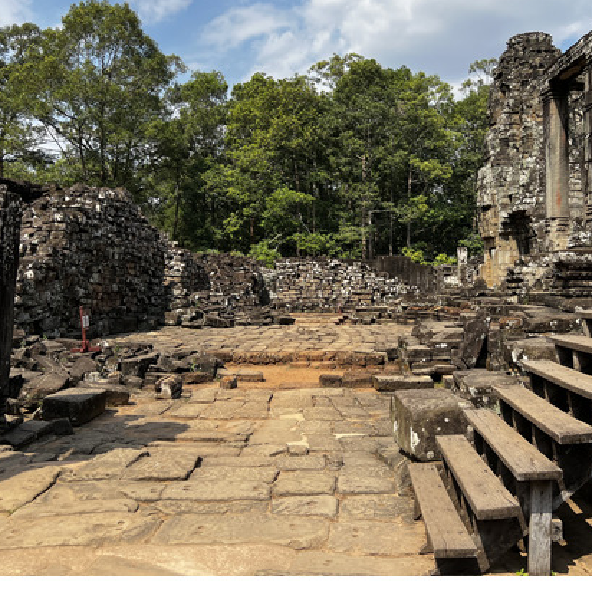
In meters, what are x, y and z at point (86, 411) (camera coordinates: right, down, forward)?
(-2.29, 1.26, 5.81)

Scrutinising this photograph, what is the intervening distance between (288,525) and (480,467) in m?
1.19

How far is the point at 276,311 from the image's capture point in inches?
759

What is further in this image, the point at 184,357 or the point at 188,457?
the point at 184,357

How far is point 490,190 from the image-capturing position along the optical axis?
1882 cm

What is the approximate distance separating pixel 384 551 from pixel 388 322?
14808 millimetres

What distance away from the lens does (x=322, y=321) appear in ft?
59.0

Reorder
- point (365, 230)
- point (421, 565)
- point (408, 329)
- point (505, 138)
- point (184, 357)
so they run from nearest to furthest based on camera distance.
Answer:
point (421, 565) → point (184, 357) → point (408, 329) → point (505, 138) → point (365, 230)

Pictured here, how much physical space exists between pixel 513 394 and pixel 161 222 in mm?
36058

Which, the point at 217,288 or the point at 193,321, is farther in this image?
the point at 217,288

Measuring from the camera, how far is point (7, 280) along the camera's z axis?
220 inches

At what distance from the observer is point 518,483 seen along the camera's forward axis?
2.51 m

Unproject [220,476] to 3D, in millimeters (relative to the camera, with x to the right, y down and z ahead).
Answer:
(-560, 1361, 3947)

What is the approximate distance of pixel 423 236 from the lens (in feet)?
107

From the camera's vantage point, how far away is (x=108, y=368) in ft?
27.7

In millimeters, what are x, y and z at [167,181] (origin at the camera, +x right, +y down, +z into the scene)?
(-8955, -8091, 34829)

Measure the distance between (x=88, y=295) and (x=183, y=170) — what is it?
22.3m

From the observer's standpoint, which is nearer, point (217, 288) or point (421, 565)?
point (421, 565)

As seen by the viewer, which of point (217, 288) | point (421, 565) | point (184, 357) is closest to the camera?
point (421, 565)

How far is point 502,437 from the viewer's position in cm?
285

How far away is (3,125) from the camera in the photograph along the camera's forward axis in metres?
25.1

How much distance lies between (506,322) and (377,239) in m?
26.1

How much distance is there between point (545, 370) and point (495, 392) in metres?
0.78
